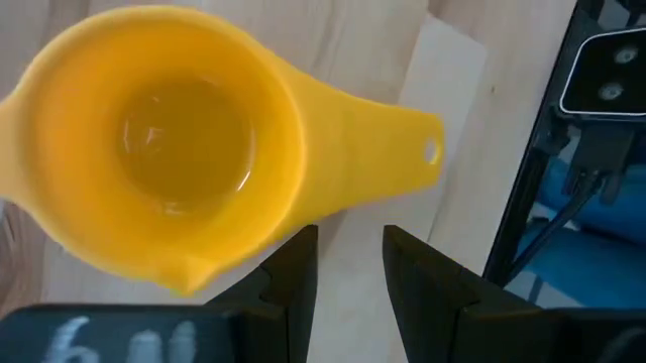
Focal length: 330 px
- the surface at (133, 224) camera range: 9.9 centimeters.
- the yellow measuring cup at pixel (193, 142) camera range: 11.5 centimeters.
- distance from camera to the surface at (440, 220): 17.9 centimeters.
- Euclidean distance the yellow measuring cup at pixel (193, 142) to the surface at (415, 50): 10.7 centimeters.
